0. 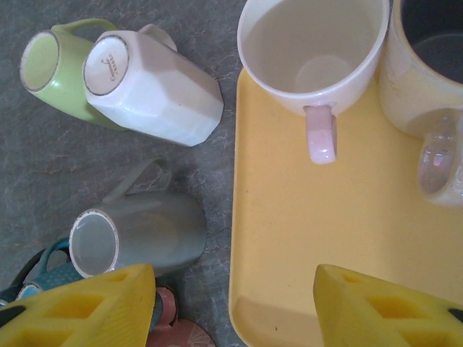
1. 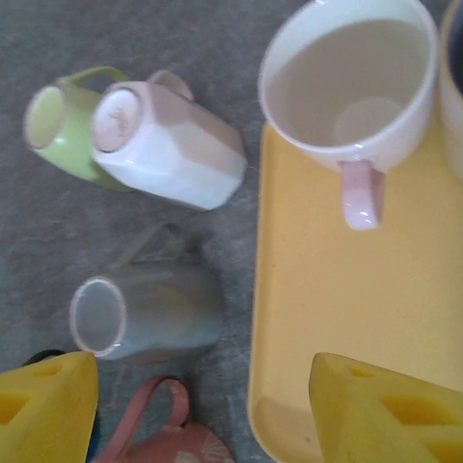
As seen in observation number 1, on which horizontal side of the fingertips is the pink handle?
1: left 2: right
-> 1: left
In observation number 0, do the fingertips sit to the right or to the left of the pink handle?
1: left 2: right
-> 1: left
